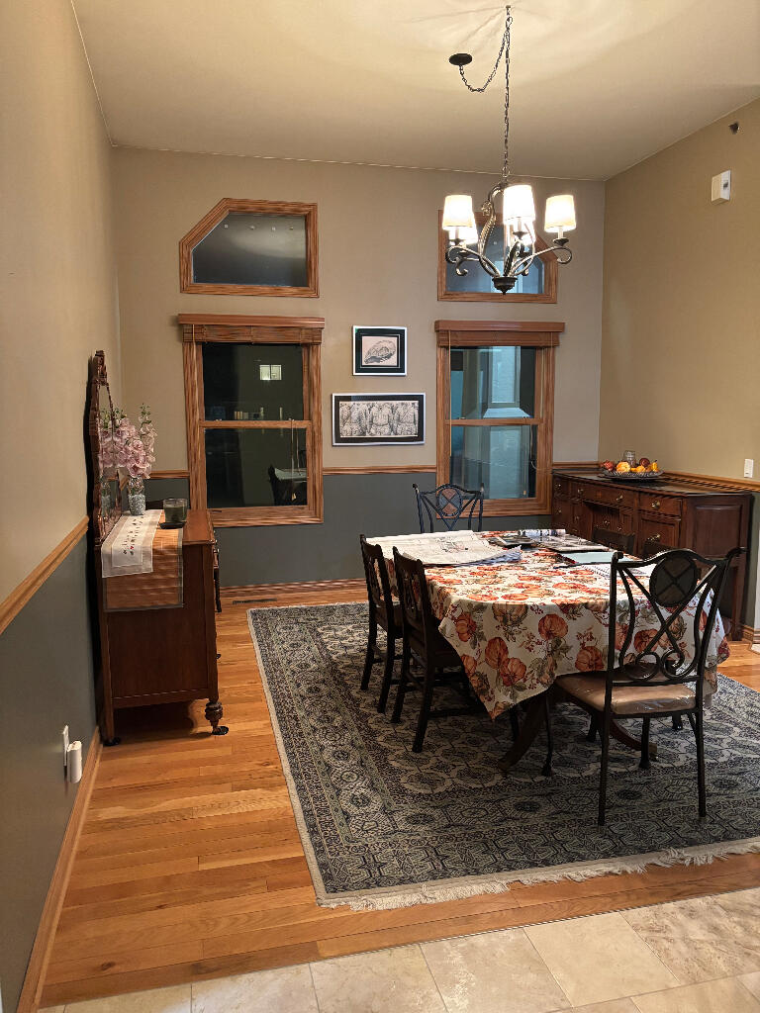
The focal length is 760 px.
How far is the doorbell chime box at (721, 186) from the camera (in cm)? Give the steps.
Edges: (721, 172), (721, 202)
Real size: about 20.2 cm
Size in the image = 202 - 172 = 30 px
Distance = focal length * real size / size in the image = 760 * 20.2 / 30 = 511.7 cm
